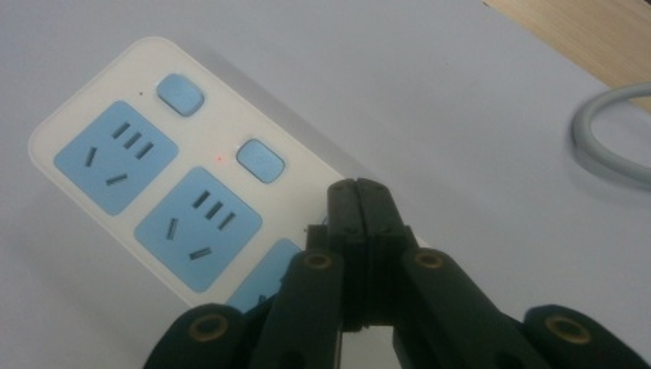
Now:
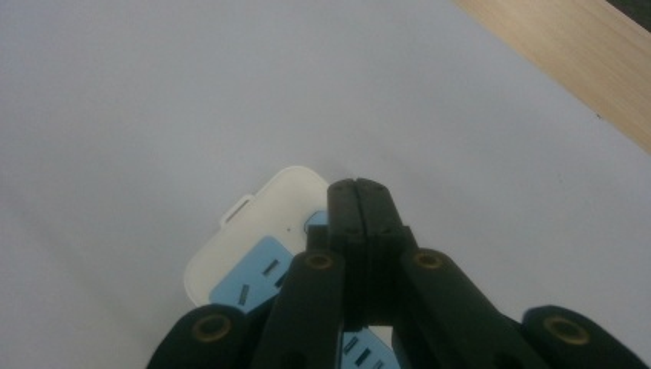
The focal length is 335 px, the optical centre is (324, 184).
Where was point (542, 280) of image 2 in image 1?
[430, 156]
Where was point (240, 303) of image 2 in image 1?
[86, 166]
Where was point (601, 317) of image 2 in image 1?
[490, 187]
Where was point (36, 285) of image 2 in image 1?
out of view
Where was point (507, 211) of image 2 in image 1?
[393, 92]
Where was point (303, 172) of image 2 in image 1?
[158, 42]
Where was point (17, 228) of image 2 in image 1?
out of view
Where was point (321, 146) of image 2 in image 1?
[201, 42]
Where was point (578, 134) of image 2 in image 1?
[463, 19]
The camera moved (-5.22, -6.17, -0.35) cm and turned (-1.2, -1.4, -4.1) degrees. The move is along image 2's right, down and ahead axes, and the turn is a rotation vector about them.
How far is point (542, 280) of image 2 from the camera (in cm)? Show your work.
Match in image 1: (430, 156)
Lens distortion: small
Without the rotation = (430, 156) rotated by (1.2, 1.4, 4.1) degrees = (441, 157)
Disparity in y = 157 − 280 = -123 px
Pixels from centre = 157 − 184 = -27 px
Depth = (focal length × move down − pixels from centre × move ahead) / disparity = (335 × (-6.17) − (-27) × (-0.35)) / (-123) = (-2066.95 − 9.45) / (-123) = -2076.4 / (-123) = 16.9 cm
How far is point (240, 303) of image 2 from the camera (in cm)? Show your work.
Match in image 1: (86, 166)
Lens distortion: small
Without the rotation = (86, 166) rotated by (1.2, 1.4, 4.1) degrees = (100, 143)
Disparity in y = 143 − 303 = -160 px
Pixels from centre = 143 − 184 = -41 px
Depth = (focal length × move down − pixels from centre × move ahead) / disparity = (335 × (-6.17) − (-41) × (-0.35)) / (-160) = (-2066.95 − 14.35) / (-160) = -2081.3 / (-160) = 13.0 cm
